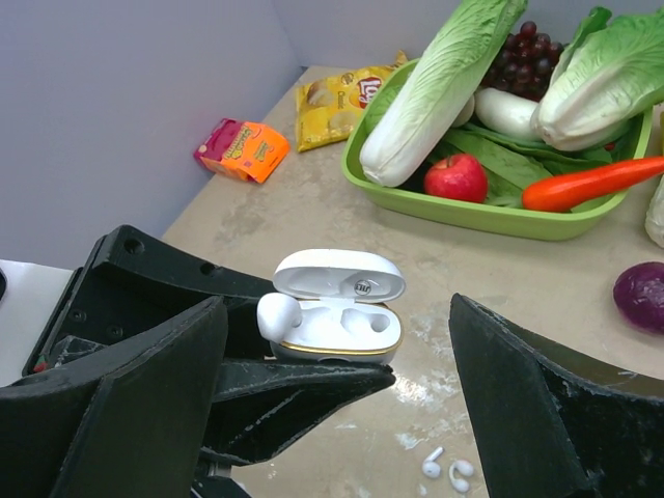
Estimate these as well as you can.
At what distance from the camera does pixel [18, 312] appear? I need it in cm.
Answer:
14.8
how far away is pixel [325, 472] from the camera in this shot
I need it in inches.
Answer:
17.2
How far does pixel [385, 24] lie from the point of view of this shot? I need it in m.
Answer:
0.702
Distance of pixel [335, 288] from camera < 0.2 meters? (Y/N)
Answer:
Y.
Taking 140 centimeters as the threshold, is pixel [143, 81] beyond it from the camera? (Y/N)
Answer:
N.
